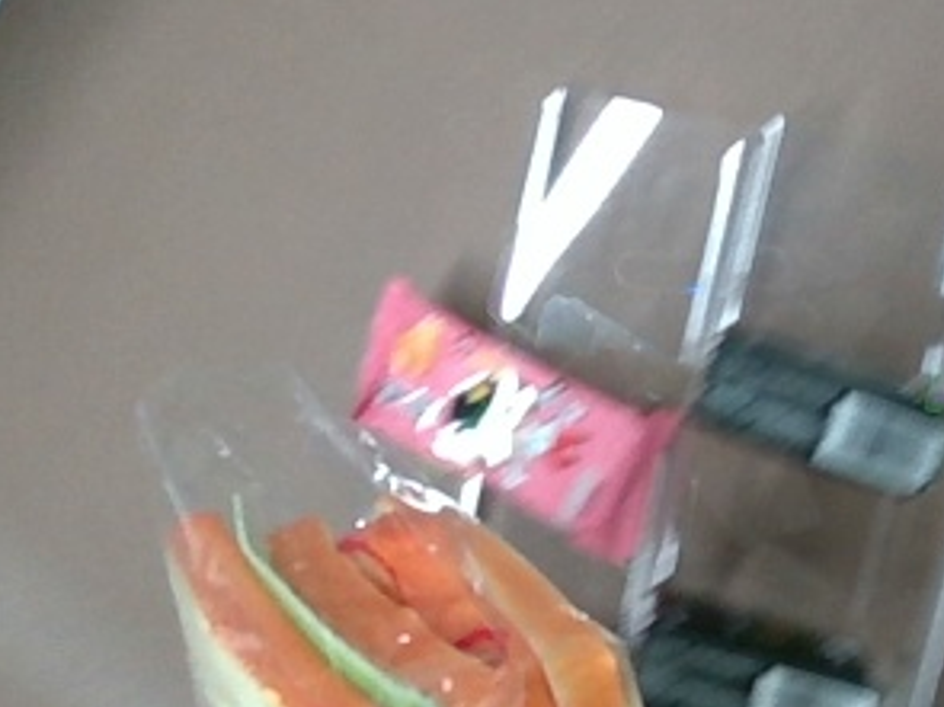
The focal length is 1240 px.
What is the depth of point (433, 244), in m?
0.513
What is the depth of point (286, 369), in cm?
52.8
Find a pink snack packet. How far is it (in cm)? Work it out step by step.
Location: (456, 395)
Opposite edges: (367, 354), (650, 489)
Apparent size = √((650 - 367)² + (489 - 354)²) = 314 px
True size ≈ 11.6 cm
Distance = focal length × true size / apparent size = 1240 × 11.6 / 314 = 45.8 cm
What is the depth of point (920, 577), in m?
0.496
